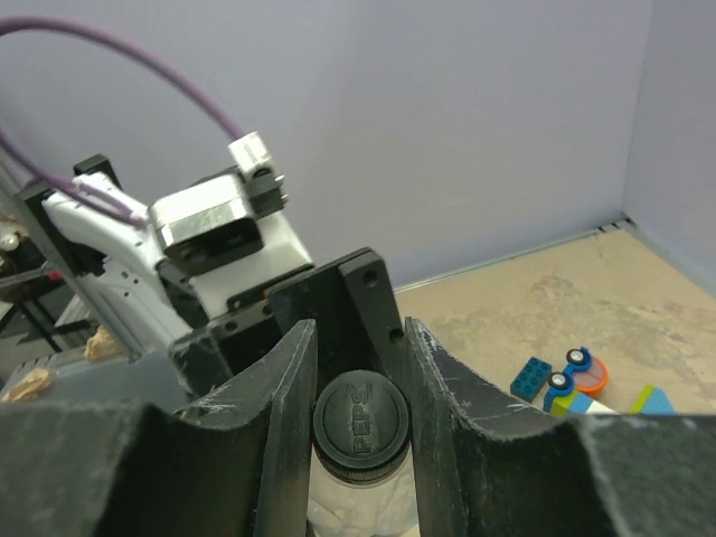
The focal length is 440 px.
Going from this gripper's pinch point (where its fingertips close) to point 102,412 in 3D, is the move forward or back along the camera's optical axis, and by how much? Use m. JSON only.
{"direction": "back", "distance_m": 0.115}

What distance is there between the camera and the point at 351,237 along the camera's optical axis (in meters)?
0.842

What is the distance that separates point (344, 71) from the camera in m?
0.672

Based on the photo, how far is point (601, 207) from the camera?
0.899 meters

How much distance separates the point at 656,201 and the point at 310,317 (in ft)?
2.688

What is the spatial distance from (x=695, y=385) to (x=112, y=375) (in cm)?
97.4

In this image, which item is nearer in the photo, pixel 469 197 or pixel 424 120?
pixel 424 120

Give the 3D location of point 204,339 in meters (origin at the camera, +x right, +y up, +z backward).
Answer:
(-0.075, -0.030, -0.202)

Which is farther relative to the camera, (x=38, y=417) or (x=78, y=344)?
(x=78, y=344)

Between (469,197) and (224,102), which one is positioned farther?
(469,197)

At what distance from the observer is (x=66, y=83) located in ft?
2.036

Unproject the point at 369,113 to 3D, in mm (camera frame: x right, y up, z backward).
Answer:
(5, 263, -715)

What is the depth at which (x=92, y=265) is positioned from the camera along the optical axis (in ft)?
1.601

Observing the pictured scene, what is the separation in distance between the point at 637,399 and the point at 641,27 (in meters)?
0.592

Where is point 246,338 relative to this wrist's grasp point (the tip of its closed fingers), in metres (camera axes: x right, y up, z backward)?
(-0.060, -0.014, -0.074)

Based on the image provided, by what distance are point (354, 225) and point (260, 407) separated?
76.1 cm

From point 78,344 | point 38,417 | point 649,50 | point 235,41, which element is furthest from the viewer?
point 78,344

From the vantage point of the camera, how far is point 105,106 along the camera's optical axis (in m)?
0.646

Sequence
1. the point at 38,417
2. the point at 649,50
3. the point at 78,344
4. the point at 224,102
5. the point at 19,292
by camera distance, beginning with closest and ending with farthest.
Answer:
the point at 38,417 → the point at 224,102 → the point at 649,50 → the point at 78,344 → the point at 19,292

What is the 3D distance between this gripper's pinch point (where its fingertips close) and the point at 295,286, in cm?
7.9

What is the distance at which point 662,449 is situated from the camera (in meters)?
0.033

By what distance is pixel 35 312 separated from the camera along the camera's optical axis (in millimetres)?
1635

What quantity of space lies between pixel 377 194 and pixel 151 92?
392 mm

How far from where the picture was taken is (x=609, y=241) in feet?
2.738

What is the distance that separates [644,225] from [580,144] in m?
0.209

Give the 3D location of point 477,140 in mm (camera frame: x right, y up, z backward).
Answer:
(194, 237, -772)

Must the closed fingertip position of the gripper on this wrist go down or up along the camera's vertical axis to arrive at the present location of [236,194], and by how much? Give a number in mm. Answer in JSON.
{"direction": "up", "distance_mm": 53}
